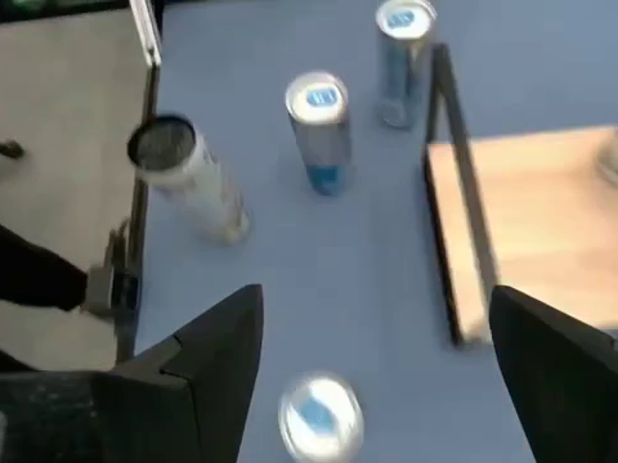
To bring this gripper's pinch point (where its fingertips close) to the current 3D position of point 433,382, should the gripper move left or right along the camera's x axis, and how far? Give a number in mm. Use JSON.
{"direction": "right", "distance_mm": 97}

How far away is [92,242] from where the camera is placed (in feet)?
4.620

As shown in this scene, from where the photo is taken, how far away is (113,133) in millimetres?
1549

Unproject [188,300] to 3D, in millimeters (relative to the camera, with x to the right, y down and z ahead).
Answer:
(-124, 72, 445)

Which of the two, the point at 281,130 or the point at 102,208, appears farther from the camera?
the point at 102,208

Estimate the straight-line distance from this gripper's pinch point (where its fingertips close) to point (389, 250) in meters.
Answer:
0.330

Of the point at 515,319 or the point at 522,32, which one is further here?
the point at 522,32

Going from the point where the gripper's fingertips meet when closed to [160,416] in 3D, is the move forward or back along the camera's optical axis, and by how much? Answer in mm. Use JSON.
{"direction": "back", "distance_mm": 53}

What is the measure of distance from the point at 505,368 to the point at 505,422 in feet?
1.069

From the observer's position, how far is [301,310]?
1.388 feet

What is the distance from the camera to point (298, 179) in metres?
0.476

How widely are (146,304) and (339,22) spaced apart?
0.423m

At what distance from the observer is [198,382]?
0.066 metres

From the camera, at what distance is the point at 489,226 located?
0.382 meters

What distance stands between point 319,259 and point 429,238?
116 millimetres

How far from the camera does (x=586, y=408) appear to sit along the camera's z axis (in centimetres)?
6.7

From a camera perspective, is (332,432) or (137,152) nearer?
(332,432)

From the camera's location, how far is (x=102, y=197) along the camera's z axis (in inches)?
57.50

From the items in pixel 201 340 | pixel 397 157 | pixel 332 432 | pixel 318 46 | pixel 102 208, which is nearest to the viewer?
pixel 201 340

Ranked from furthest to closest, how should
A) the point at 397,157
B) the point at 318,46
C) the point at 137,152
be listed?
the point at 318,46 → the point at 397,157 → the point at 137,152

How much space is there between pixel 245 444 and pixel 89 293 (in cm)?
20.2

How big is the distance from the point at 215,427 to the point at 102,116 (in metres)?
1.746

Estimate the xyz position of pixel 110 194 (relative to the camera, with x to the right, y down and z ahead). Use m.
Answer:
(-0.666, -0.124, 1.460)

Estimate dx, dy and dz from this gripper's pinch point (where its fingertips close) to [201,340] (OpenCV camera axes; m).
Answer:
(-0.037, 0.000, -0.033)

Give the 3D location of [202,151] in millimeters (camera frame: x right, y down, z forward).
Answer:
(-82, -63, 335)

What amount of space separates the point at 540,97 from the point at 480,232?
1.051 feet

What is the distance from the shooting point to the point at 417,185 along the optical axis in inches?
17.80
